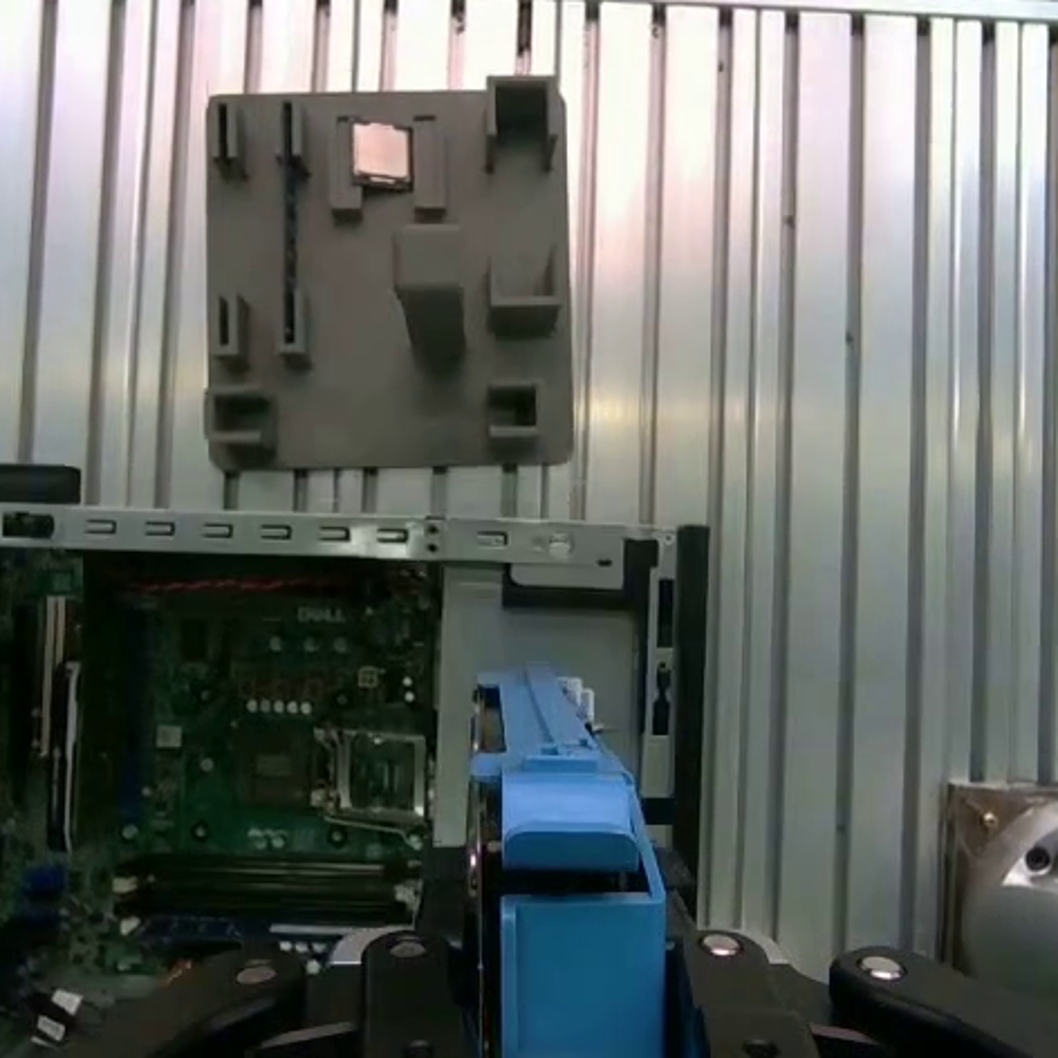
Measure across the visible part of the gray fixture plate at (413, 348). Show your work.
True span ~ 21.7 cm
Edge pixels: (381, 93), (390, 465)
Span in the image = sqrt((390 - 381)**2 + (465 - 93)**2) = 372 px
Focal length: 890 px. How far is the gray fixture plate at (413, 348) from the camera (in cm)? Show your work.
Depth = focal length * true span / span in the image = 890 * 21.7 / 372 = 51.9 cm
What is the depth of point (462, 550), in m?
0.339
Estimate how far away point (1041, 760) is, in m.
0.517
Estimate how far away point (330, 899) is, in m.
0.477
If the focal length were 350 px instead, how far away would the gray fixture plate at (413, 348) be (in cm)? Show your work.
Depth = focal length * true span / span in the image = 350 * 21.7 / 372 = 20.4 cm
